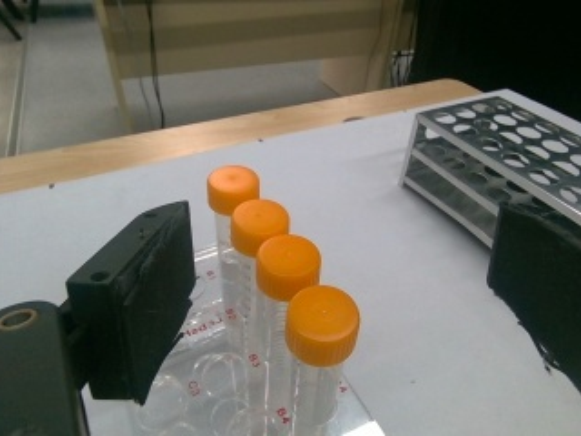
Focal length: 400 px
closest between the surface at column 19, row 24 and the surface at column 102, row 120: The surface at column 102, row 120.
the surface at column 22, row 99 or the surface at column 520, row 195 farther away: The surface at column 22, row 99.
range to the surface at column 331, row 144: 0.4 m.
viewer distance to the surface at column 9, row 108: 1.9 m.
